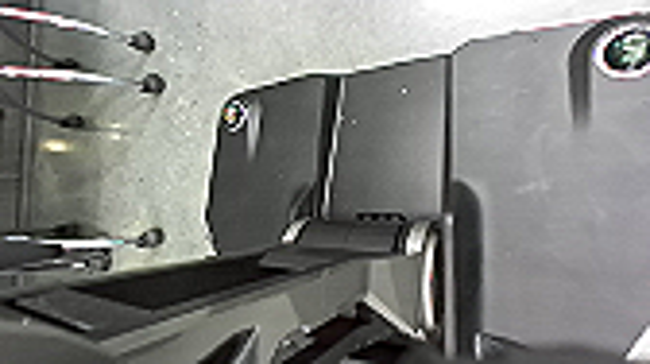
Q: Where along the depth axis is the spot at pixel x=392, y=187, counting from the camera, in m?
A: 0.493 m, roughly.
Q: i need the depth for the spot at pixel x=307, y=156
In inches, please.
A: I'd say 21.3 in.
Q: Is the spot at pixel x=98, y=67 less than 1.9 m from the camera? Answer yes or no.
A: Yes
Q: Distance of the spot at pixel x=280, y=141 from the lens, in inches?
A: It's 22.7 in away.
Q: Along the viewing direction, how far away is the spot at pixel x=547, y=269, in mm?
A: The spot at pixel x=547, y=269 sits about 362 mm away.
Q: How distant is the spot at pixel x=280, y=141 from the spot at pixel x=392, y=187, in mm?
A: ~202 mm
